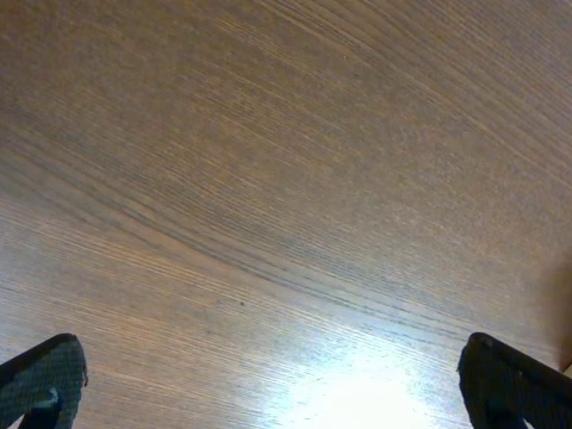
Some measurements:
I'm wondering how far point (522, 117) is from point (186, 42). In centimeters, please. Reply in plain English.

Measured in 3D, the distance from point (186, 42) to point (522, 117) is 24.9 cm.

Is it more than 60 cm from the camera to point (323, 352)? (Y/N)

N

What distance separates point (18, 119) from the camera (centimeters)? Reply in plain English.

From the viewpoint of this photo, point (18, 119) is 21.9 cm away.

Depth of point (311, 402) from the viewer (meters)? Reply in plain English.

The z-distance from the camera to point (311, 402) is 0.319 m.

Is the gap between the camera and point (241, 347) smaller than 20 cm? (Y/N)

N

